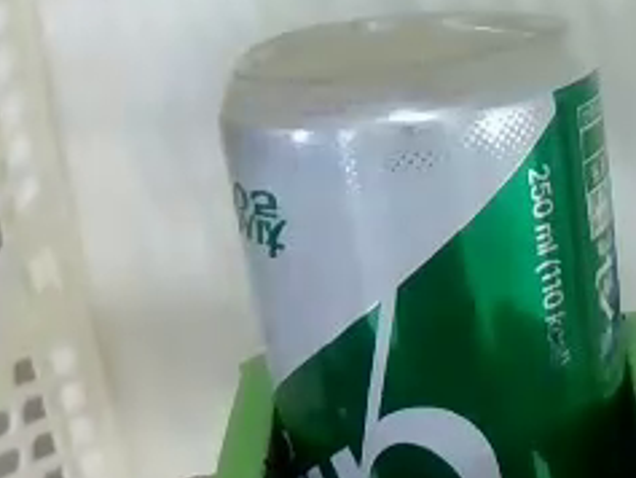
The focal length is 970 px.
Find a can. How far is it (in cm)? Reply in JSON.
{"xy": [417, 154], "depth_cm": 10.9}
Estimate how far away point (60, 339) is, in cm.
25.6
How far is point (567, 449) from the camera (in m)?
0.116
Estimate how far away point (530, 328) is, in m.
0.113
